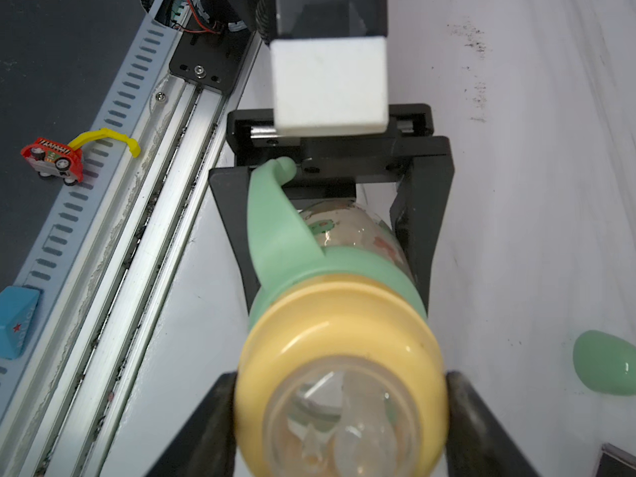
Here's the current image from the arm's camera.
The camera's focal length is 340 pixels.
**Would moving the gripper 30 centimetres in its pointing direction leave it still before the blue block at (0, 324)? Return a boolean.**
False

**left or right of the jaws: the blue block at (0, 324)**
left

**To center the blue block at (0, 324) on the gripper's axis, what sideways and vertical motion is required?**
27.7 centimetres to the left and 11.6 centimetres down

